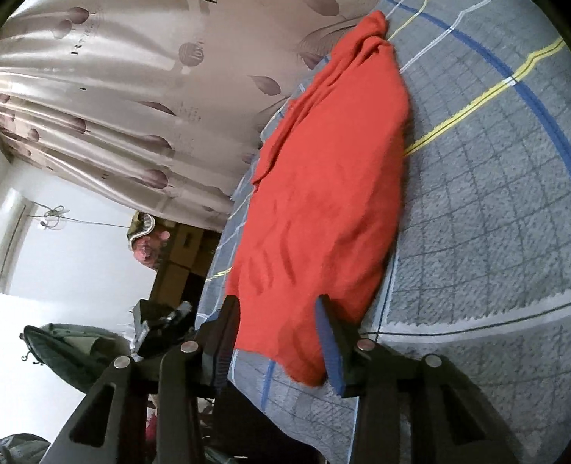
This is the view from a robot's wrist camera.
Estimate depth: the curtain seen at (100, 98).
The camera is 50.8 centimeters from the curtain seen at (100, 98).
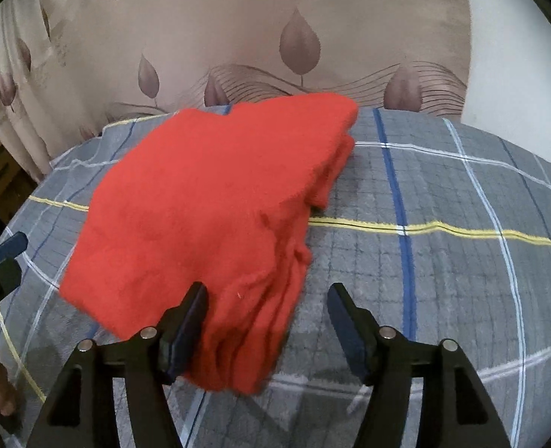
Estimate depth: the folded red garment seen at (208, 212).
The camera is 12.4 centimeters from the folded red garment seen at (208, 212).
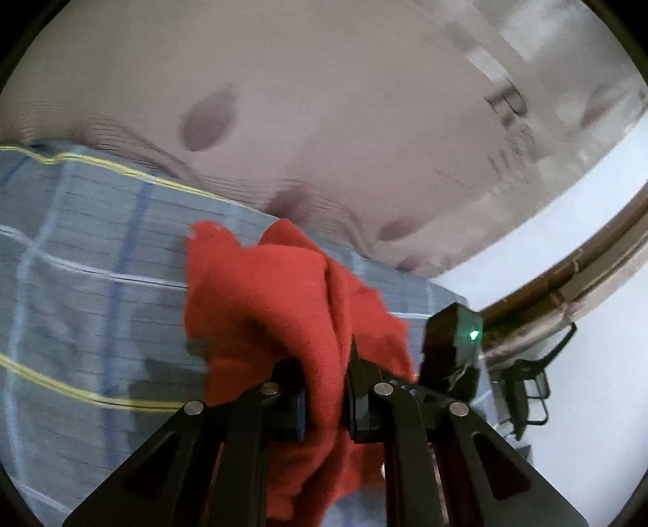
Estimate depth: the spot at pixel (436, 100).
The camera is 18.0 centimeters from the spot at pixel (436, 100).
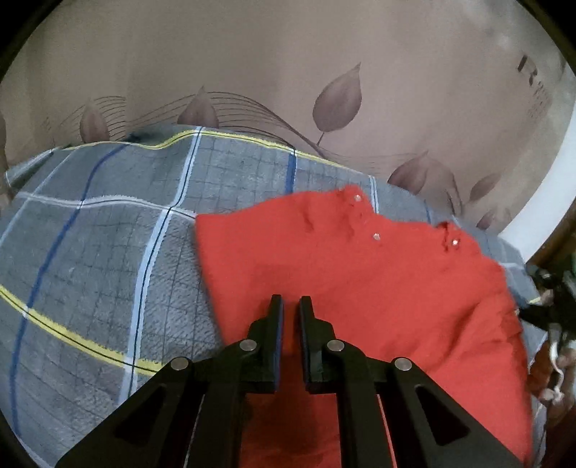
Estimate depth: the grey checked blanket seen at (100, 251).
The camera is 11.5 centimeters from the grey checked blanket seen at (100, 251).
